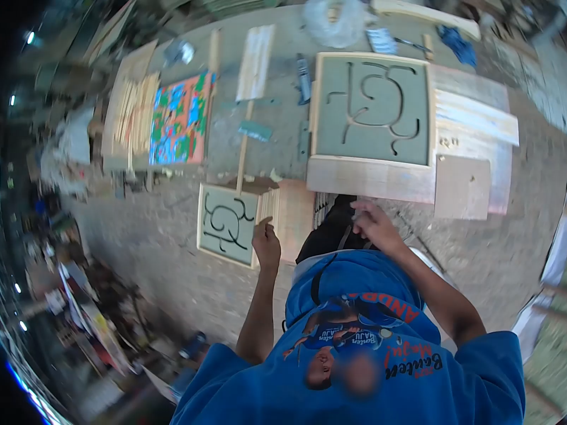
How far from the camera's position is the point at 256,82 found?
541mm

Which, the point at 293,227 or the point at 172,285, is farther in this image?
the point at 172,285

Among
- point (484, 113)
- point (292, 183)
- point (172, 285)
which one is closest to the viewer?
point (484, 113)

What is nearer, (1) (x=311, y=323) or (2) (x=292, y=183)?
(1) (x=311, y=323)

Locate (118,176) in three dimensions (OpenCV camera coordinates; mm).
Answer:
(-1231, -257, 1247)

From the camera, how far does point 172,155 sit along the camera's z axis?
654 mm

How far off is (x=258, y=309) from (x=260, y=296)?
1.22 inches

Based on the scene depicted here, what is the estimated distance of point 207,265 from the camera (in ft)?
5.445

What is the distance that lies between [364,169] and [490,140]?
0.381 metres

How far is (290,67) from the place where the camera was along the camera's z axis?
51.2cm

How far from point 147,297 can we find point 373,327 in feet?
8.533

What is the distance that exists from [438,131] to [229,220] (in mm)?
782

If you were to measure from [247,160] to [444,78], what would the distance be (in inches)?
23.55

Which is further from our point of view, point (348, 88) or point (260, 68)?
point (260, 68)

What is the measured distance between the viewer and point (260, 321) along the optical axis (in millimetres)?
425

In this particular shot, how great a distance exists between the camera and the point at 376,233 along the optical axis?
0.378 metres

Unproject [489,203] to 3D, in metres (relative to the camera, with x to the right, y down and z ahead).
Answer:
(0.550, -0.025, 0.387)

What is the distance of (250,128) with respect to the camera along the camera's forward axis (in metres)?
0.566

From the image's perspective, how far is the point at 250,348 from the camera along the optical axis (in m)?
0.381

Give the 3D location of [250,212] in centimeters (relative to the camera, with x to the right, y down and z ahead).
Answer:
(-12.2, -0.2, 80.9)

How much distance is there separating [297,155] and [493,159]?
0.550 m

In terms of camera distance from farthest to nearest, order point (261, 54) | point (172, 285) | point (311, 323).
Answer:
point (172, 285)
point (261, 54)
point (311, 323)

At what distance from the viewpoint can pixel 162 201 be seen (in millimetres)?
1703
